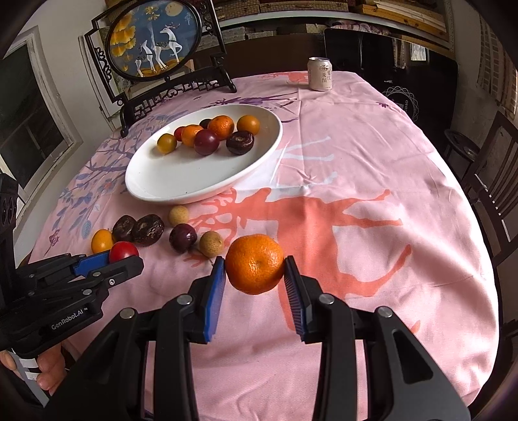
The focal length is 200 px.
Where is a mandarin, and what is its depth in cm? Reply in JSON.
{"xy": [254, 263], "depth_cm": 11.3}
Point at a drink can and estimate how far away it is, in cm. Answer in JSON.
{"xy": [320, 73], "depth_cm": 39.4}
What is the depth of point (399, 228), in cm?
15.6
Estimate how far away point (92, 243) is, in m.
0.190
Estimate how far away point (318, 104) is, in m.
0.357
